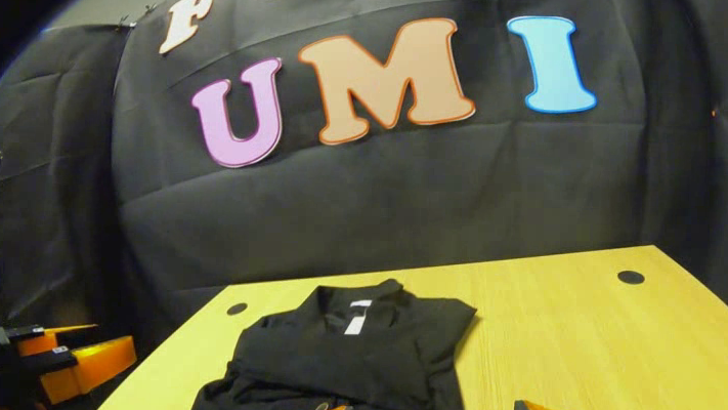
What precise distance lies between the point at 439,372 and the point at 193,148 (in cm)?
91.8

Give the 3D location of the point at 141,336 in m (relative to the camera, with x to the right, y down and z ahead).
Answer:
(-0.921, 0.487, 1.037)

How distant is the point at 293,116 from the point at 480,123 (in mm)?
431

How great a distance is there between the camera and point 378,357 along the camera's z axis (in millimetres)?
363

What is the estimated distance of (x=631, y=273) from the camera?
48.1 cm

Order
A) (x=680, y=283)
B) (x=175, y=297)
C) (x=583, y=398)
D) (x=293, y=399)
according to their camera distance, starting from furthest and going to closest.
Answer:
(x=175, y=297) → (x=680, y=283) → (x=293, y=399) → (x=583, y=398)

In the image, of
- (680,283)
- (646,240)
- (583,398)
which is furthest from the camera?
(646,240)

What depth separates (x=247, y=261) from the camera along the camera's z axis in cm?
92.6

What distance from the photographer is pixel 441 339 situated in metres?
0.382

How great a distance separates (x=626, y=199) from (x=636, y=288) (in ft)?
0.991

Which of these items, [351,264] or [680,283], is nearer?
[680,283]

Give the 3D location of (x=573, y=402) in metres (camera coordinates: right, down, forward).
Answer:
(0.210, 0.212, 0.233)

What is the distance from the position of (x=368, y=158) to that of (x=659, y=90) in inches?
29.00

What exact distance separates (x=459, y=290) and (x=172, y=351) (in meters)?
0.607

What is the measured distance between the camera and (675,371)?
21.2 centimetres

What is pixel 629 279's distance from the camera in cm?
45.9

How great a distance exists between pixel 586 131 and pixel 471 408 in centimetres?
67.6

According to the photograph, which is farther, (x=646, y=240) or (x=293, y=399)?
(x=646, y=240)

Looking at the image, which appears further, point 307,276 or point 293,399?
point 307,276

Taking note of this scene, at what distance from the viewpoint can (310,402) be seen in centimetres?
32.2

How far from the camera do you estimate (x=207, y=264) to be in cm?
96.9

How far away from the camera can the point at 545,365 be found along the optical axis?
1.007ft

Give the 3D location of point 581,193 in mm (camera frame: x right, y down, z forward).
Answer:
(474, -61, 651)
